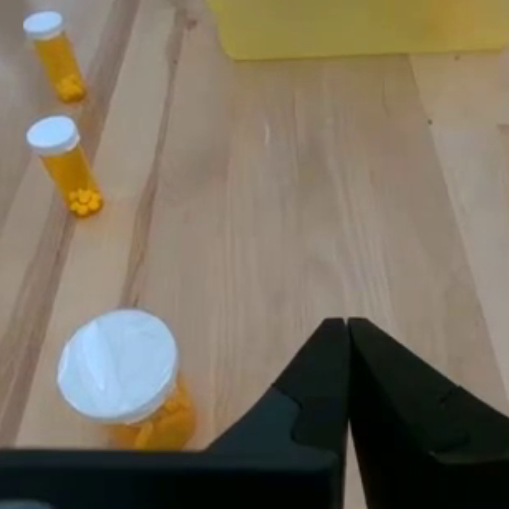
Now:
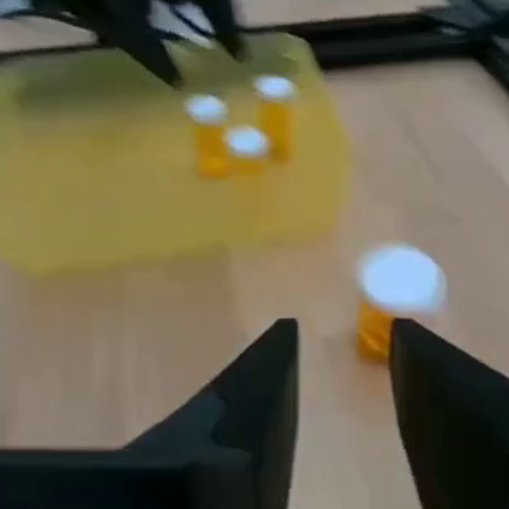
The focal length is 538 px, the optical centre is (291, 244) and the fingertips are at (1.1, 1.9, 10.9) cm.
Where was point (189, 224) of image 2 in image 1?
[382, 20]
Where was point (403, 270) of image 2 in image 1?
out of view
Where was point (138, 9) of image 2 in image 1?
out of view
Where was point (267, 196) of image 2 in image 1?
[451, 1]
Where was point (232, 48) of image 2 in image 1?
out of view
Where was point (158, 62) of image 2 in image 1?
out of view
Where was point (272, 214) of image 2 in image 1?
[456, 21]
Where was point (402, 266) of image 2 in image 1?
out of view
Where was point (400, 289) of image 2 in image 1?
out of view
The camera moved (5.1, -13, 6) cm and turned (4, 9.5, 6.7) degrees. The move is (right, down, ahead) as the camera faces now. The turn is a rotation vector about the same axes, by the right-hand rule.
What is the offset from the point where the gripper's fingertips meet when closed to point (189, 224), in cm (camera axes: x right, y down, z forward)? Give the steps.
Same point in image 1: (382, 20)
Lens distortion: small
With the camera's turn undone = (382, 20) rotated by (-4, -9.5, -6.7) degrees = (267, 61)
Shift in y = 61 - 224 = -163 px
Pixels from centre = 61 - 244 = -183 px
Depth = (focal length * move down - pixels from centre * move ahead) / shift = (538 * (-13) - (-183) * 6) / (-163) = (-6994 - (-1098)) / (-163) = -5896 / (-163) = 36.2 cm
Right of the camera = (x - centre x) * depth / focal length = (189 - 291) * 36.2 / 538 = -6.9 cm
Down from the camera = (y - centre y) * depth / focal length = (224 - 244) * 36.2 / 538 = -1.3 cm
From the fingertips = (right, down, depth) - fingertips = (-6.9, -1.3, 36.2) - (1.1, 1.9, 10.9) = (-8.0, -3.2, 25.3) cm
Between the fingers? no
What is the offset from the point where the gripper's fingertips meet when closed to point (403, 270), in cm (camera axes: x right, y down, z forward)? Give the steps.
Same point in image 1: out of view, so can't triangulate
Depth ≈ 29.3 cm
Right of the camera = (x - centre x) * depth / focal length = (403 - 291) * 29.3 / 538 = 6.1 cm
Down from the camera = (y - centre y) * depth / focal length = (270 - 244) * 29.3 / 538 = 1.4 cm
From the fingertips = (right, down, depth) - fingertips = (6.1, 1.4, 29.3) - (1.1, 1.9, 10.9) = (5.0, -0.5, 18.4) cm
Between the fingers? no
